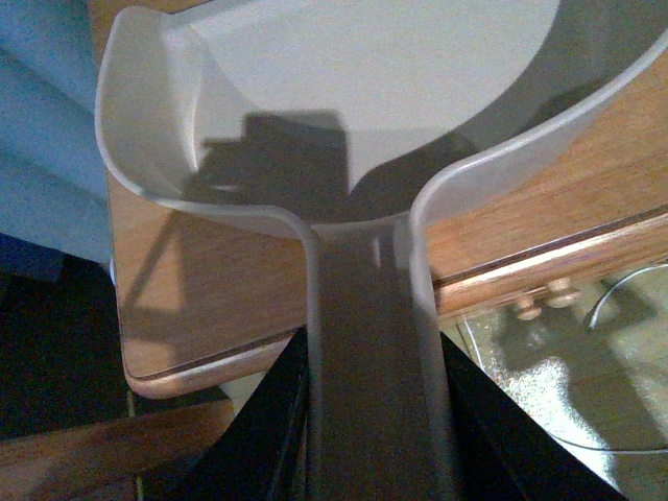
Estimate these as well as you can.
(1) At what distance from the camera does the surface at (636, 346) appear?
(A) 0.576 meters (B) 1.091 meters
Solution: A
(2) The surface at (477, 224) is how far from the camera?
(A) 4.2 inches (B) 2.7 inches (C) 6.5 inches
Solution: C
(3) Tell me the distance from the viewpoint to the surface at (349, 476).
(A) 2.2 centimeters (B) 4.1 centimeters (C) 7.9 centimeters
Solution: C
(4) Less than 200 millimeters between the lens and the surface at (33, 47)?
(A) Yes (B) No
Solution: B
